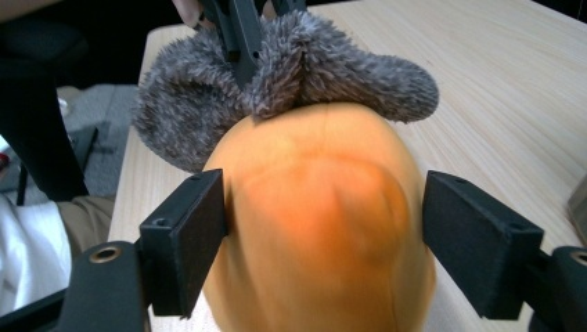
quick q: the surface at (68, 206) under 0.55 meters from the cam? yes
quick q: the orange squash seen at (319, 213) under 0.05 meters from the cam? no
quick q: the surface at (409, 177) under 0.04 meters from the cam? no
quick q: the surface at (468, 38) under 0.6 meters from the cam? yes
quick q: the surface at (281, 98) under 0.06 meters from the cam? no
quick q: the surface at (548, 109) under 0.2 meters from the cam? no
